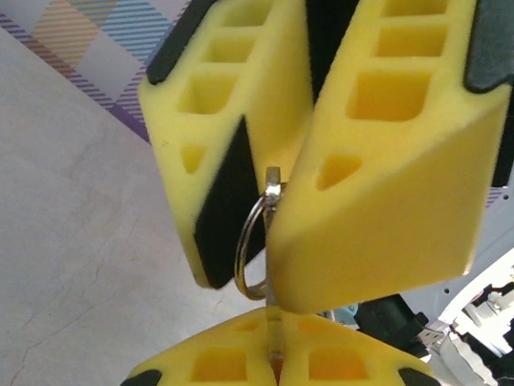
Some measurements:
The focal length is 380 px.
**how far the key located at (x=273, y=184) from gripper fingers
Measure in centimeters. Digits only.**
4.5

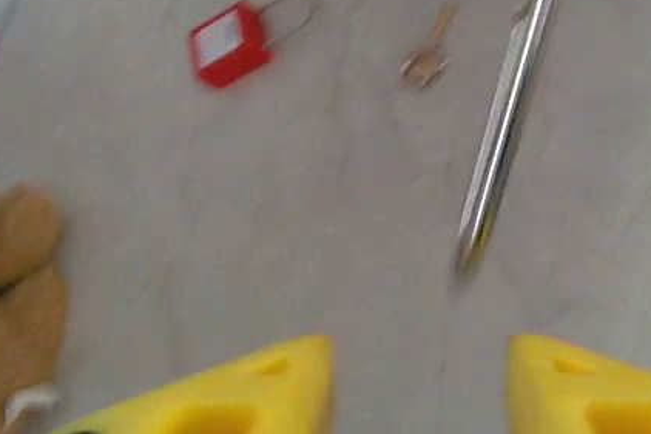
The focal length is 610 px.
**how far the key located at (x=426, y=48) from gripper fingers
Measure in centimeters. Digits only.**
25.5

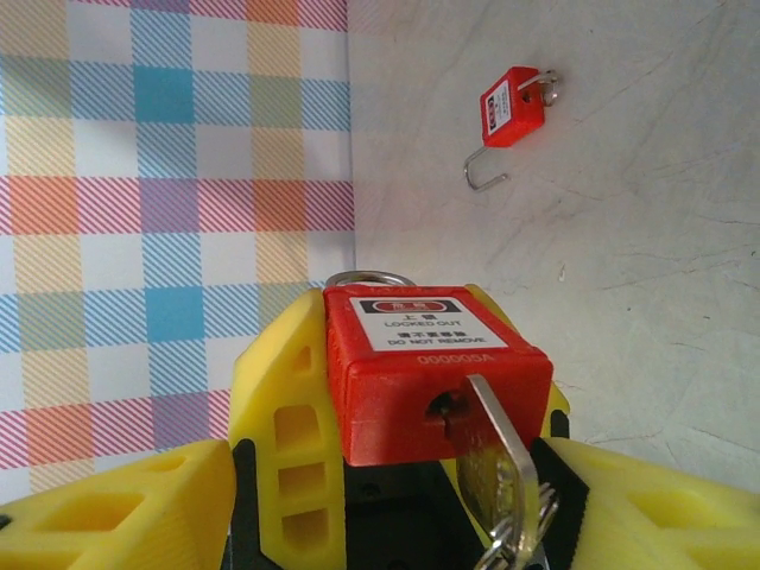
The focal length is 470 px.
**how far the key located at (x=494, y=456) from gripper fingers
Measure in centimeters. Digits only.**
3.0

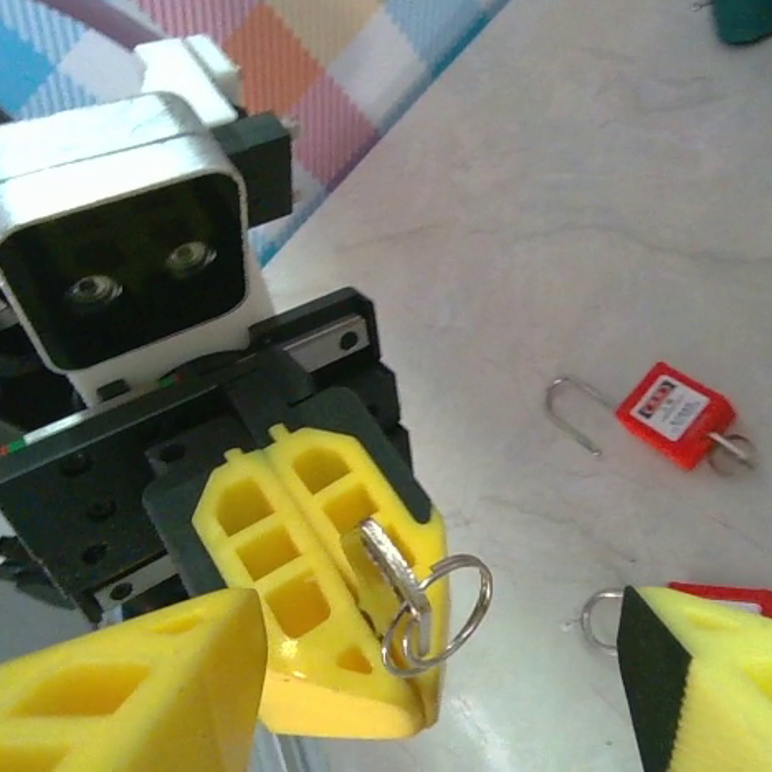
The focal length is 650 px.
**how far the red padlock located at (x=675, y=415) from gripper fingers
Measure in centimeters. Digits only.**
26.1

